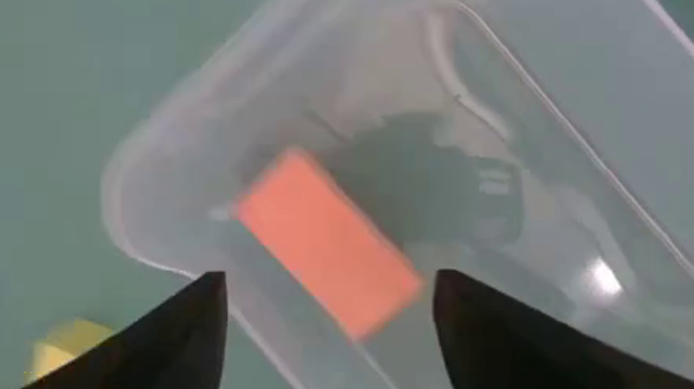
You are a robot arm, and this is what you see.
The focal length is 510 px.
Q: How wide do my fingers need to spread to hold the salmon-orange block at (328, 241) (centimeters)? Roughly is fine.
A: 3
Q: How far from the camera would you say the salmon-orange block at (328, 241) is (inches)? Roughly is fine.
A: 7
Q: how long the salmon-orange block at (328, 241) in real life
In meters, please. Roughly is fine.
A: 0.07
